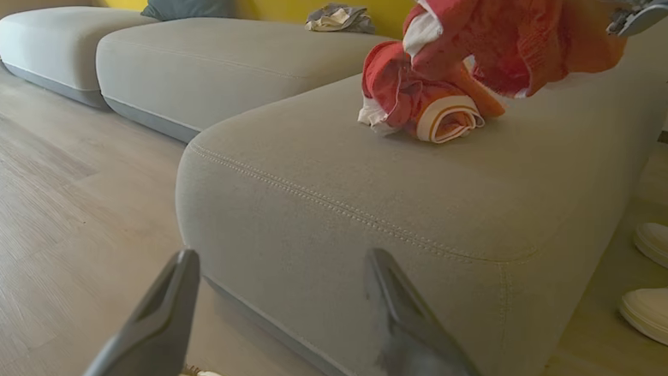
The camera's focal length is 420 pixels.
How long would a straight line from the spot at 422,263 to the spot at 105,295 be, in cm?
67.6 cm

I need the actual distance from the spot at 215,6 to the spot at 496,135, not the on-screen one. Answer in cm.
144.5 cm

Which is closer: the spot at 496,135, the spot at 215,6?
the spot at 496,135

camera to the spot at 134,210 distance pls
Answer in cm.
108.5 cm

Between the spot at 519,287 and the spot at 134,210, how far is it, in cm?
98.2 cm

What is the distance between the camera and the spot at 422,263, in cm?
42.9 cm

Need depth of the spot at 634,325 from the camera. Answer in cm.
77.1 cm

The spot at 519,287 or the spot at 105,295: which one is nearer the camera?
the spot at 519,287

